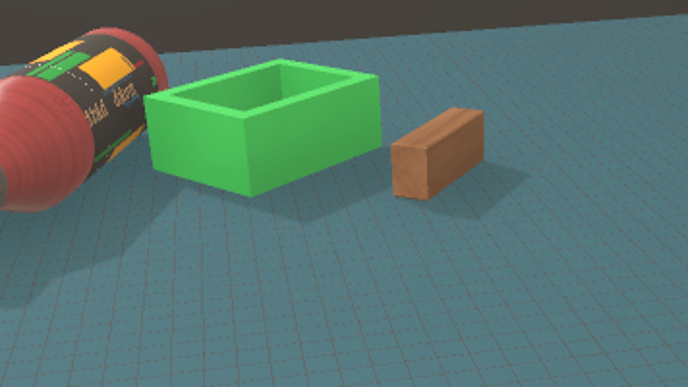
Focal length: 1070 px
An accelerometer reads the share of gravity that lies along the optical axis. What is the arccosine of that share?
approximately 70 degrees
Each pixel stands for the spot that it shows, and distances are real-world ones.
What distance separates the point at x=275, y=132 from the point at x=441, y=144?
approximately 74 millimetres
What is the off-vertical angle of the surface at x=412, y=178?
approximately 0 degrees
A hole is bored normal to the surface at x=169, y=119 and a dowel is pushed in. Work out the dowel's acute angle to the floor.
approximately 0 degrees
